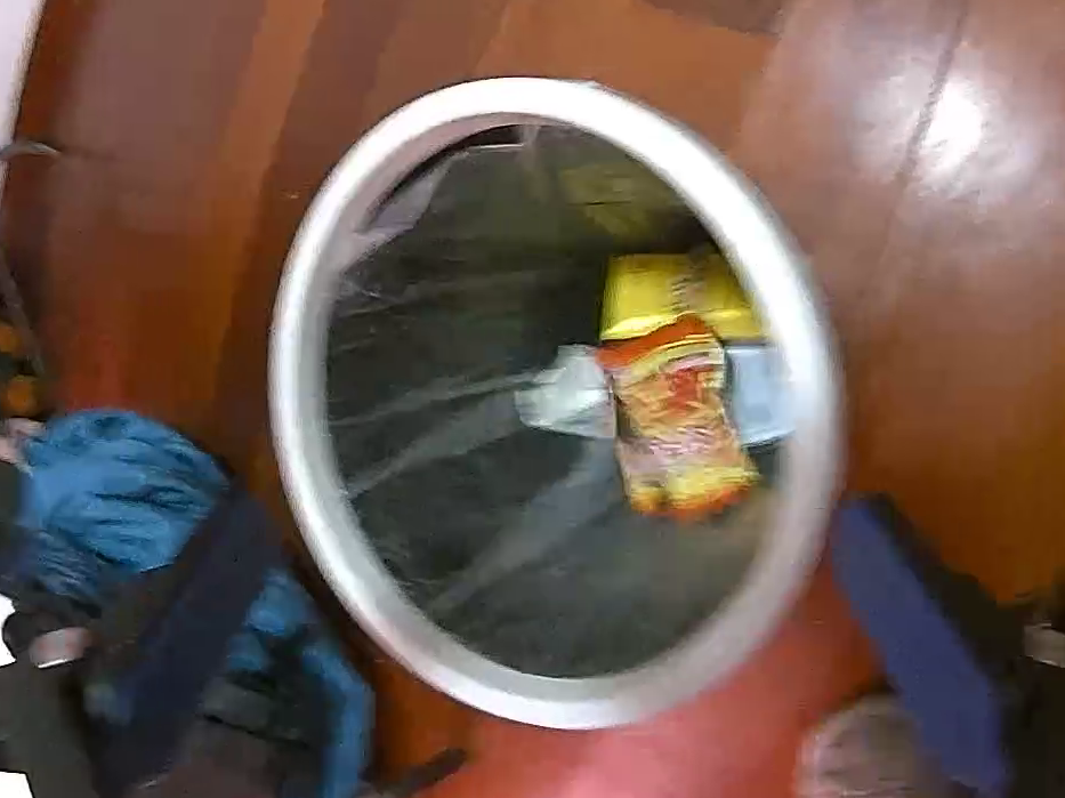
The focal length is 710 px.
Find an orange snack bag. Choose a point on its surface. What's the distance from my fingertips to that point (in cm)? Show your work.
Where the fingertips would meet: pixel (560, 493), depth ≈ 12.9 cm
Orange snack bag: pixel (682, 458), depth ≈ 38.4 cm
Ahead = object depth − fingertip depth = 38.4 − 12.9 = 25.5 cm
Right of the fingertips ≈ 7.0 cm
Down from the fingertips ≈ 5.3 cm
Distance = √(ahead² + right² + down²) = √(25.5² + 7.0² + 5.3²) = 27.0 cm
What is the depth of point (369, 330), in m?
0.328
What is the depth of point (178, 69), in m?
0.849
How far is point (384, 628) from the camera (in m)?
0.275
